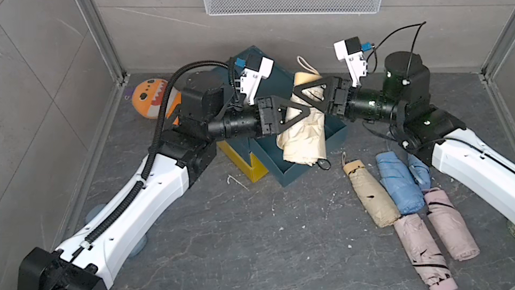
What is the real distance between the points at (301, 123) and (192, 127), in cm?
19.3
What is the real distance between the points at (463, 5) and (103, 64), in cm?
108.1
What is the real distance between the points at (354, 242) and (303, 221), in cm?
12.3
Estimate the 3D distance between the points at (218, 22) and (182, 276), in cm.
67.2
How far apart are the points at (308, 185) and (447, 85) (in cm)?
56.3
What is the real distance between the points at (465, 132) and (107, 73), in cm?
106.8
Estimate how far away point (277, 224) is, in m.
0.92
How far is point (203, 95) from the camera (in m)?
0.57
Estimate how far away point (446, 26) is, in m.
1.15
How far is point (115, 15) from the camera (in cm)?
111.1
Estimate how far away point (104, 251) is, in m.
0.44
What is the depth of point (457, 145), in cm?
55.4
